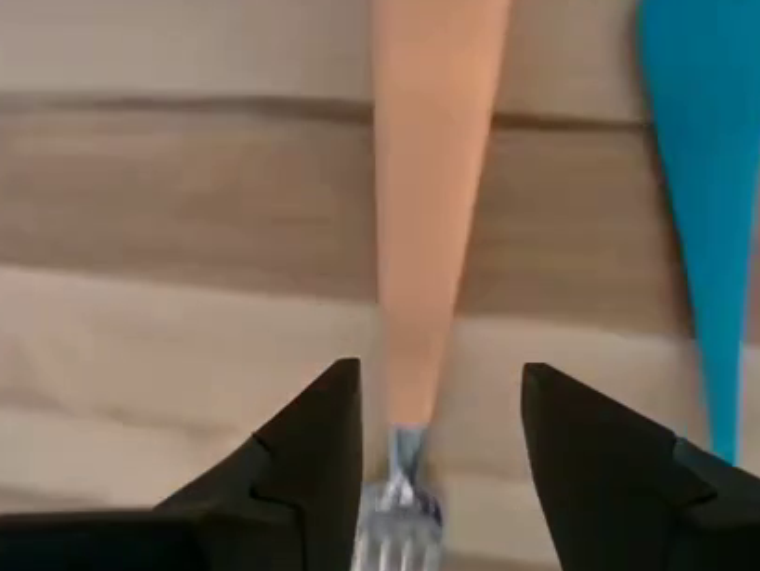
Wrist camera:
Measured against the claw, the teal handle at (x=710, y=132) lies right.
